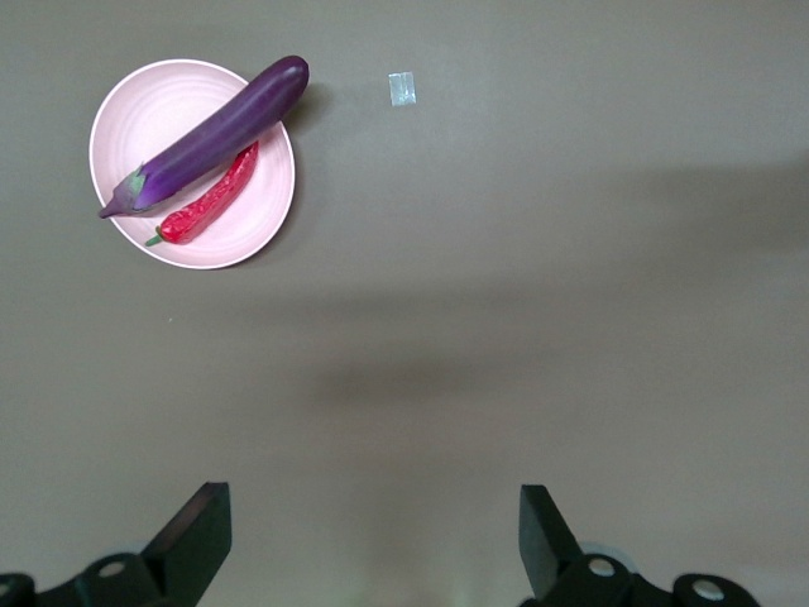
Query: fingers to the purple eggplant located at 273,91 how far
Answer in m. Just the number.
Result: 0.375
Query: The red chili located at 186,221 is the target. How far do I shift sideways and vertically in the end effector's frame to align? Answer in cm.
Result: 21.3 to the left and 12.1 up
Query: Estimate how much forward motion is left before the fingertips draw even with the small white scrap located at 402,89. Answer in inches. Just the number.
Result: 13.7
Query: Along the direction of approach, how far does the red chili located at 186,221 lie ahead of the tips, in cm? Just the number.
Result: 33.7
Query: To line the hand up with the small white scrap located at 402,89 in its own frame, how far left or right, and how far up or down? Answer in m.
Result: 0.004 to the right and 0.253 up
